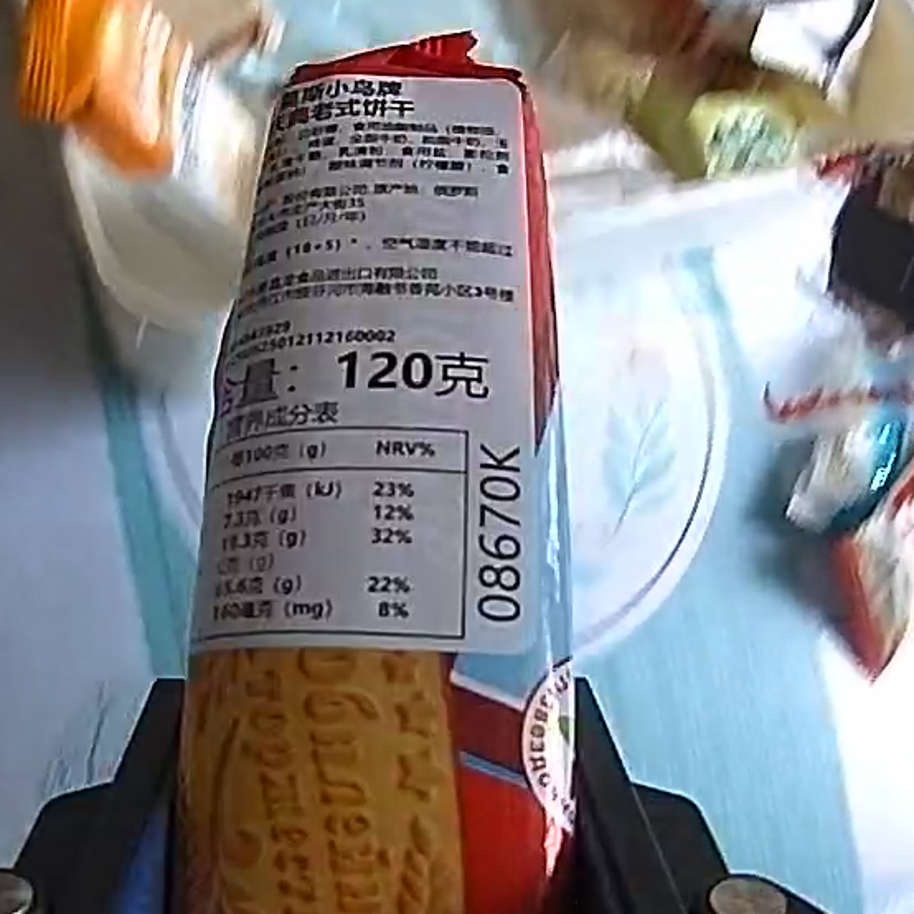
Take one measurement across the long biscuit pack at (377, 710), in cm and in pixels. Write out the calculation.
Real size ≈ 3.6 cm
Edge pixels: (187, 702), (570, 719)
Size in pixels = √((570 − 187)² + (719 − 702)²) = 383 px
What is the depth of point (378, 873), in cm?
8.4
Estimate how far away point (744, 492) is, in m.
0.351
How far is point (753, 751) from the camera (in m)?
0.329
